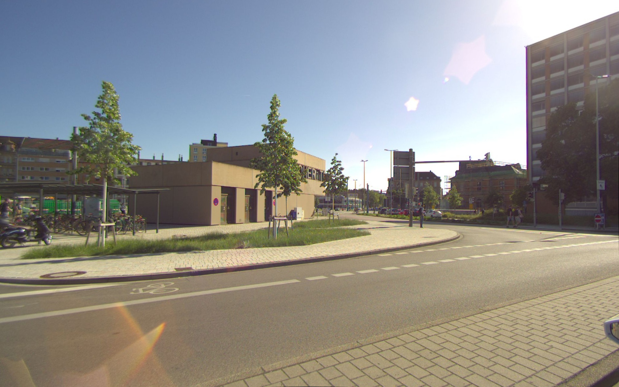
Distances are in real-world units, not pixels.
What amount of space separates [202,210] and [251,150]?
10999 millimetres

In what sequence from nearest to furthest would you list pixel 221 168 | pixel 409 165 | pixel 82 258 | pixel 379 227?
1. pixel 82 258
2. pixel 379 227
3. pixel 221 168
4. pixel 409 165

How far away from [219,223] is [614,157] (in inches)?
1849

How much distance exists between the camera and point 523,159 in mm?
73778

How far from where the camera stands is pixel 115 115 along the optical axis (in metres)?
11.6

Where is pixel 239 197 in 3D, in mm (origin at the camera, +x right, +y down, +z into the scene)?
(-6023, 145, 26196)

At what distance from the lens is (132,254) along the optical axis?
953 centimetres

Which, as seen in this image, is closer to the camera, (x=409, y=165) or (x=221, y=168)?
(x=221, y=168)

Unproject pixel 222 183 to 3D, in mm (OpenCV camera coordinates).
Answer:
(-6826, -922, 24332)

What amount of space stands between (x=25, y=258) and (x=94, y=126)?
461 centimetres

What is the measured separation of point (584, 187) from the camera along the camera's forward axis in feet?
145

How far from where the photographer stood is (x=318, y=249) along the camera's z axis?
1006 cm

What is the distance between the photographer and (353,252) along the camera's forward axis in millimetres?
9769

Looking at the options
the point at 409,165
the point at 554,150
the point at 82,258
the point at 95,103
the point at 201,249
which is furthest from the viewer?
the point at 554,150

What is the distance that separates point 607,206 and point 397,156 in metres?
47.7

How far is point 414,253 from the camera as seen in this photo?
9651mm

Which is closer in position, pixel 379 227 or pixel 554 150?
pixel 379 227

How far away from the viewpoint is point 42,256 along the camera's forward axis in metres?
9.41

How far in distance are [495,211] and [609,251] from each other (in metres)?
56.6

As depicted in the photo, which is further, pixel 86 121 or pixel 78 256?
pixel 86 121

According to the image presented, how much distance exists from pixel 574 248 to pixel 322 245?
8493 millimetres

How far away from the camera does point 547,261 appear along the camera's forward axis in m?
8.07

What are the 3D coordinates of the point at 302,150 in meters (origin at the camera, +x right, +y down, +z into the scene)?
(-1.09, -5.12, 37.10)
